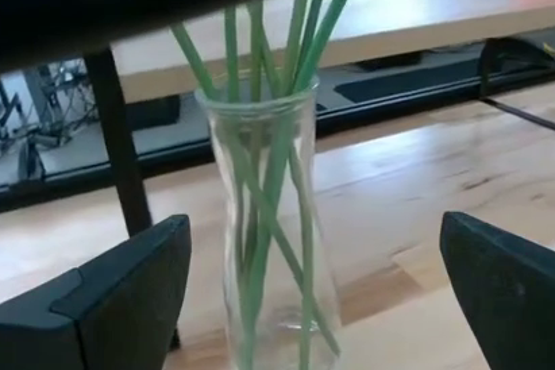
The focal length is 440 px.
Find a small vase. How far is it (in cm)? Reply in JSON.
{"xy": [278, 280], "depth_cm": 18.6}
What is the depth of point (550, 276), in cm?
7.0
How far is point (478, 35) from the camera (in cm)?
22.2
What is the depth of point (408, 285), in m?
0.262
